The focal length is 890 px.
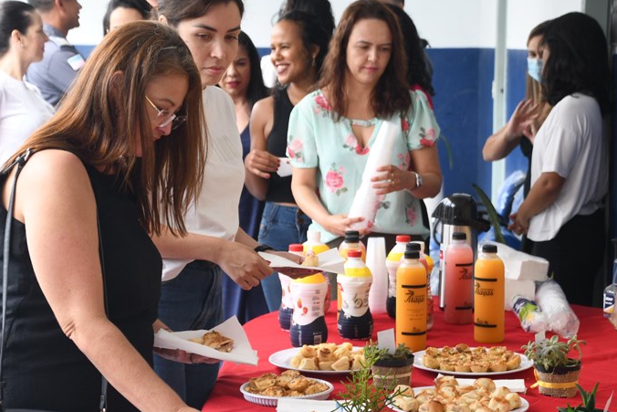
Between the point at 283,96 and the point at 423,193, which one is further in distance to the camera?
the point at 283,96

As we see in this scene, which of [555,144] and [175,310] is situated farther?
[555,144]

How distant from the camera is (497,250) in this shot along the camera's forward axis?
246 centimetres

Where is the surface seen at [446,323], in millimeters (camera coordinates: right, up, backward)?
(386, -329, -2491)

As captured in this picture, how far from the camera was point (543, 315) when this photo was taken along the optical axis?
237 centimetres

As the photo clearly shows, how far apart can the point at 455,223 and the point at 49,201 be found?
1441mm

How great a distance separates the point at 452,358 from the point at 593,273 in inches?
72.5

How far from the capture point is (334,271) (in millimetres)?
2213

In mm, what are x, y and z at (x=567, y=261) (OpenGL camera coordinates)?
(1065, -229, -3670)

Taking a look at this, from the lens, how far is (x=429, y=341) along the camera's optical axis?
2320 mm

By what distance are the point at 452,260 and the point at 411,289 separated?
265 mm

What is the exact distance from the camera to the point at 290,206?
354 cm

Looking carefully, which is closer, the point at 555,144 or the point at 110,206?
the point at 110,206

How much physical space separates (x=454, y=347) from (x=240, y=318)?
5.40 ft

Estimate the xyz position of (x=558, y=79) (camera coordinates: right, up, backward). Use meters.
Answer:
(1.02, 0.52, -3.65)

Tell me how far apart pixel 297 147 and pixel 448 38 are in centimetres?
555

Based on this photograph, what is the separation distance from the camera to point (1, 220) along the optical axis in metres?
1.53

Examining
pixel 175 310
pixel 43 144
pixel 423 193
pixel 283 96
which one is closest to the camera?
pixel 43 144

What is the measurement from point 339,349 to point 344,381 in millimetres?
103

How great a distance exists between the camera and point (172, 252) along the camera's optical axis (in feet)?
6.98

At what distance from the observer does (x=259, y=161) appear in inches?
141

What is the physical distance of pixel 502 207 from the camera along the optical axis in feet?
15.6

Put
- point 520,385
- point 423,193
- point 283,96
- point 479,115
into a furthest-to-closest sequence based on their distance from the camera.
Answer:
point 479,115 → point 283,96 → point 423,193 → point 520,385
